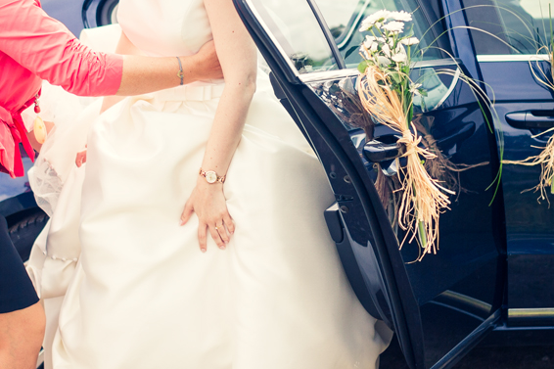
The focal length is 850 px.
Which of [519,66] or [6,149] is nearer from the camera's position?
[6,149]

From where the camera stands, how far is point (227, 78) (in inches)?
88.4

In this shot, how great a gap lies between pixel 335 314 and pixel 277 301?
203 mm

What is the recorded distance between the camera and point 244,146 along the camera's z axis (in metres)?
2.30

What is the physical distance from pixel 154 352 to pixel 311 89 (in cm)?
82

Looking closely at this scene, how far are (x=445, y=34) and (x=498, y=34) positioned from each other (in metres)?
0.16

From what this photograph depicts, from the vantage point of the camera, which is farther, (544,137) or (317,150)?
(544,137)

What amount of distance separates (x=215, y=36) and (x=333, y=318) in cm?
83

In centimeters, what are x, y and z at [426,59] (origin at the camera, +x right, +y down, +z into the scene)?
(45, -38, 258)

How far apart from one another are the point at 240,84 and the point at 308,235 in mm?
445

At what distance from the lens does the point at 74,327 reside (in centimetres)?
235

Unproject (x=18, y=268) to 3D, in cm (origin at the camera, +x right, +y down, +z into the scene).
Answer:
(-68, 22, 223)

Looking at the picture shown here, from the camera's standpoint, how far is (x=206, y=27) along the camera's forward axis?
2.32 m

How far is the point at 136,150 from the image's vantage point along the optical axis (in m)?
2.32

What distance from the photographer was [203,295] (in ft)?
7.41

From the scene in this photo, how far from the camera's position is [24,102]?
2297 millimetres

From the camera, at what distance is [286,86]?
200 centimetres

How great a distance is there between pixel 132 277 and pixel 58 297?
40 cm

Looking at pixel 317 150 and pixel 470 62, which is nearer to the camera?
pixel 317 150

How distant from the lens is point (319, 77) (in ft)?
7.60

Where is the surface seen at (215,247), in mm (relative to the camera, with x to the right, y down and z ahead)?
(-163, 166, 2263)
